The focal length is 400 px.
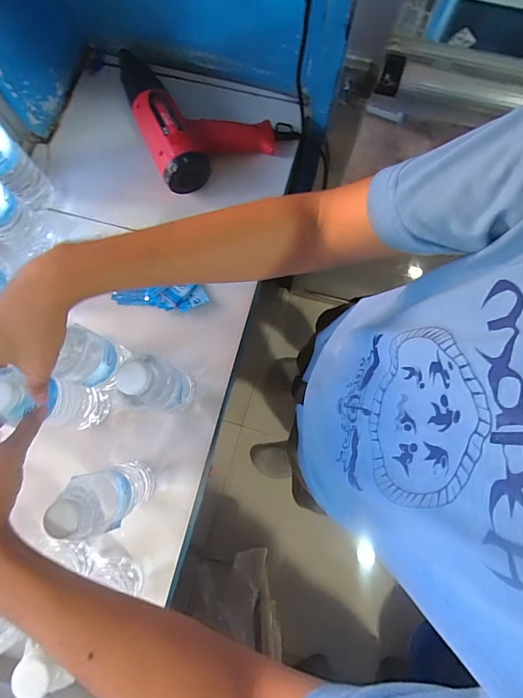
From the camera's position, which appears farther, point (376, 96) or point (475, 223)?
point (376, 96)

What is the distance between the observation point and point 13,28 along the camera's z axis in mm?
536

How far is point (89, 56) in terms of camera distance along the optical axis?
698 millimetres

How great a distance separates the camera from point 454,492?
25.8 cm

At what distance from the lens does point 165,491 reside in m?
0.557

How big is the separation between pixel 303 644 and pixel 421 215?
142.1cm

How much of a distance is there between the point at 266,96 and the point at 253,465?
1117mm

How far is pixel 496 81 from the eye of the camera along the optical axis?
1.617 ft

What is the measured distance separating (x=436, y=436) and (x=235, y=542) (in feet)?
4.075

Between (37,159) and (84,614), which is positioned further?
(37,159)

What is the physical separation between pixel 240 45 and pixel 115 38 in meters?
0.224

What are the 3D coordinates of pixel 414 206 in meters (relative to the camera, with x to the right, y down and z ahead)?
(0.105, -0.098, 0.272)

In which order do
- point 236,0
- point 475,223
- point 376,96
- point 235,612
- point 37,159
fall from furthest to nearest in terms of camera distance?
1. point 235,612
2. point 37,159
3. point 236,0
4. point 376,96
5. point 475,223

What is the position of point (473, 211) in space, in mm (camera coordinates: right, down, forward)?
(133, -87, 251)

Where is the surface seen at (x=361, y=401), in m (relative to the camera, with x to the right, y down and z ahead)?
(0.096, 0.050, 0.391)

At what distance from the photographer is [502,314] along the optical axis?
9.47 inches

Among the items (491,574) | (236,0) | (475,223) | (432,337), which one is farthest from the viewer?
(236,0)

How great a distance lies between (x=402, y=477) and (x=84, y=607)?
0.840 feet

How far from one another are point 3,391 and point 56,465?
23.6cm

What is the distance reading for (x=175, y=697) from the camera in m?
0.282

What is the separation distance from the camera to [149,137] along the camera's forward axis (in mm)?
592

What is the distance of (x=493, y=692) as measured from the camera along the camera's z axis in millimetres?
222

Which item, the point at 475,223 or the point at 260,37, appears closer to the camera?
the point at 475,223
